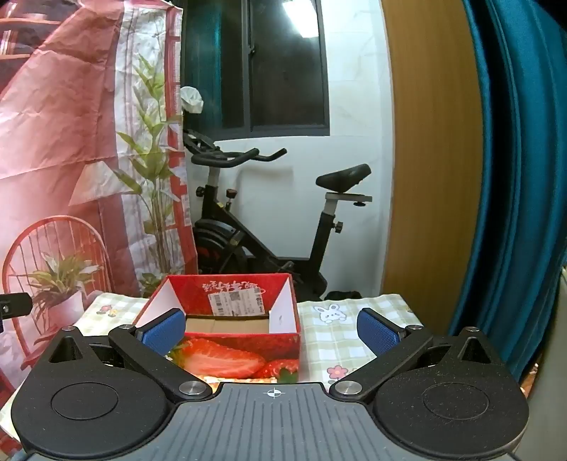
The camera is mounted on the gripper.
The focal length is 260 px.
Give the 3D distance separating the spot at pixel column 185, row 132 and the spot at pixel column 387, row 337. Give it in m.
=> ~1.335 metres
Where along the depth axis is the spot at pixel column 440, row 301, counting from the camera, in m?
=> ~0.766 metres
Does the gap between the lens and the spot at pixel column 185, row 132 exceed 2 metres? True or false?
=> false
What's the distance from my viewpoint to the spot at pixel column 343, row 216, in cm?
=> ~138.4 centimetres
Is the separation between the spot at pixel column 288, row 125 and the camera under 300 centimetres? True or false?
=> true
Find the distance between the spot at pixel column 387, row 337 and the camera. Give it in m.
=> ~0.096 metres
